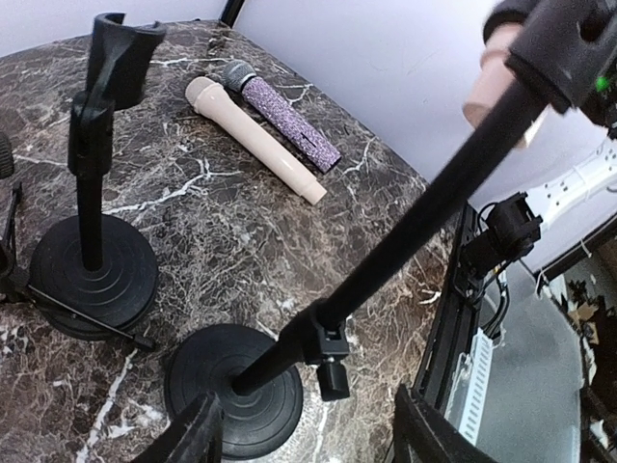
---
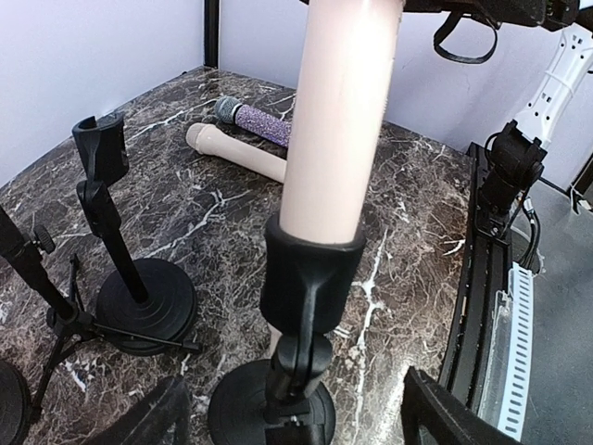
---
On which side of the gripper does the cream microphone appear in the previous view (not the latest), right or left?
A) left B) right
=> A)
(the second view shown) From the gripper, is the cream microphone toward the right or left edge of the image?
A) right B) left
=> B)
